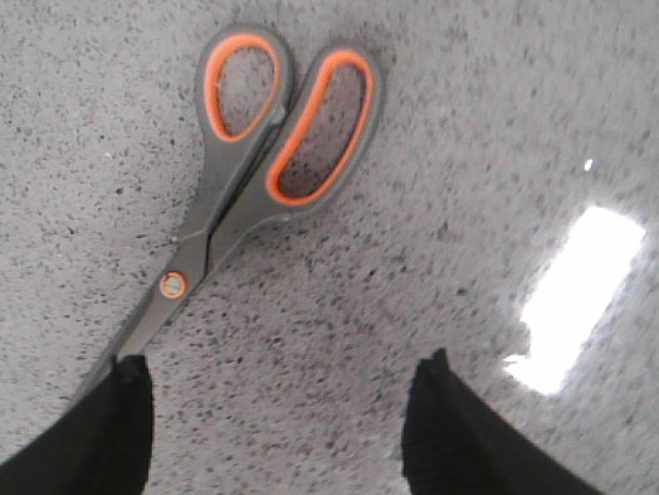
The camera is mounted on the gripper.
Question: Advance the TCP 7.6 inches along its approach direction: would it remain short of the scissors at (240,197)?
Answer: no

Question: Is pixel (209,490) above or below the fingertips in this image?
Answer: below

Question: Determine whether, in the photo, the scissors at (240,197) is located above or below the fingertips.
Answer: above

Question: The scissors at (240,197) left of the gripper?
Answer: yes

